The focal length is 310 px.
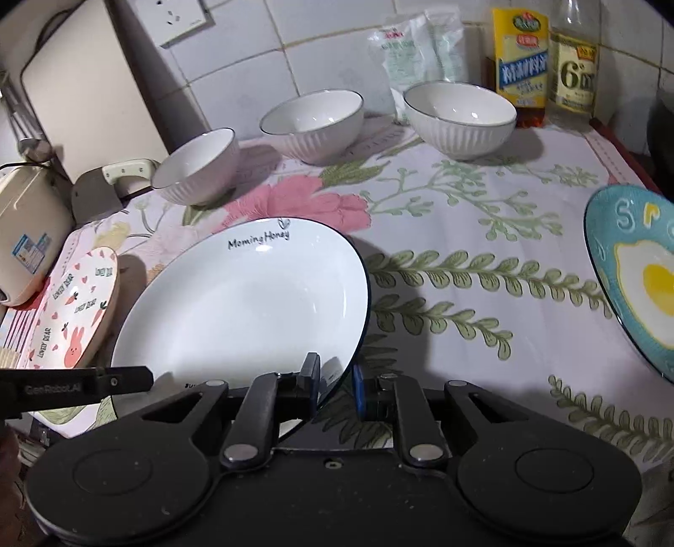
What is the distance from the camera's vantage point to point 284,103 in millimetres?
339

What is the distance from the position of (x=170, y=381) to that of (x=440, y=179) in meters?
0.288

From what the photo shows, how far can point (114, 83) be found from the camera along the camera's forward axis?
29.3 centimetres

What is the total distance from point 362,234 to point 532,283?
142 millimetres

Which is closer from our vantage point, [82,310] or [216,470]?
[216,470]

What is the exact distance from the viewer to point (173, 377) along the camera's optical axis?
19.4cm

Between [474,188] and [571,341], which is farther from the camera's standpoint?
[474,188]

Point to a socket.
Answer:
[177, 18]

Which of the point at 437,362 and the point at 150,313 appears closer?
the point at 437,362

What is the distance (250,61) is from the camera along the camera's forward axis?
326 millimetres

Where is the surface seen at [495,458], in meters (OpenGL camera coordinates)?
(0.033, -0.034, -0.051)

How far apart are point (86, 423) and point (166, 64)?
46.7cm

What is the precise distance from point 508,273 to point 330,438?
168mm

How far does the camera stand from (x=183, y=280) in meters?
0.233

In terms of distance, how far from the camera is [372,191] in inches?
11.34

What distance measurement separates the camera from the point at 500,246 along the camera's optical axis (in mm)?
219

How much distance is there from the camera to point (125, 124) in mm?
346

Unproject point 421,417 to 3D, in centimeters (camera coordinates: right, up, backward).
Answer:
(2.2, -3.1, -7.1)
